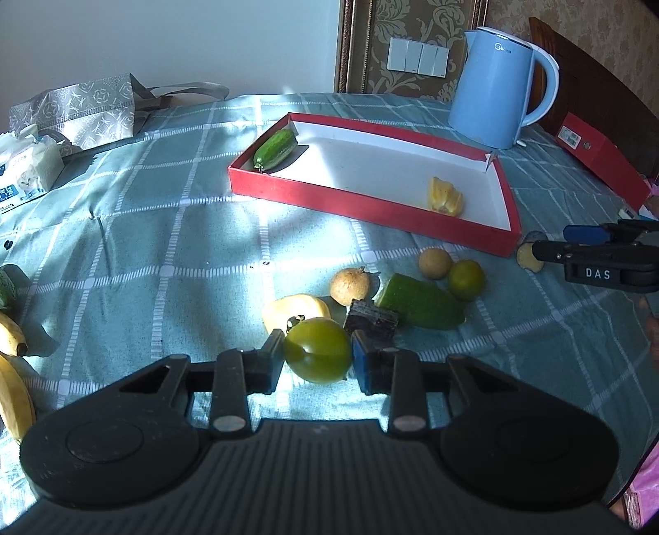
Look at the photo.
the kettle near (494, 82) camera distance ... 425 millimetres
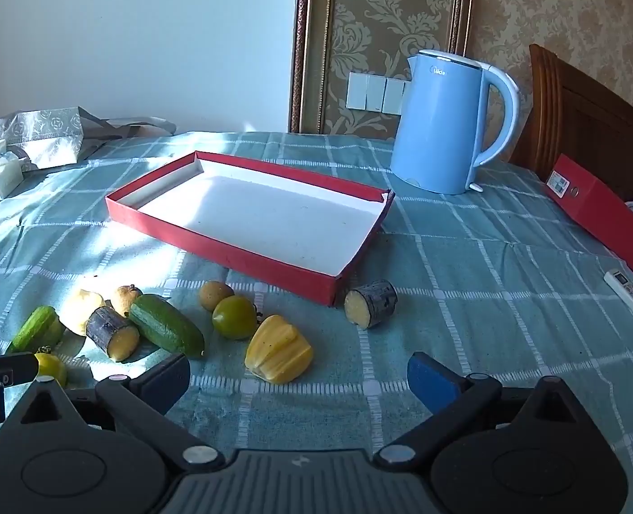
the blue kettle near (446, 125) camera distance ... 479 millimetres
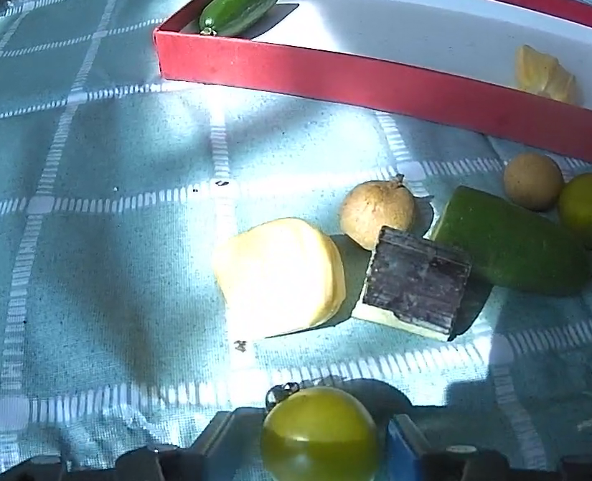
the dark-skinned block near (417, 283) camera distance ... 173 millimetres
